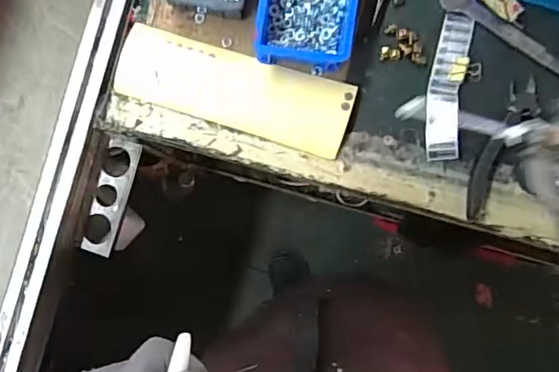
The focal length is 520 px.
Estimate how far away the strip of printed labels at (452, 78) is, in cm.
54.1
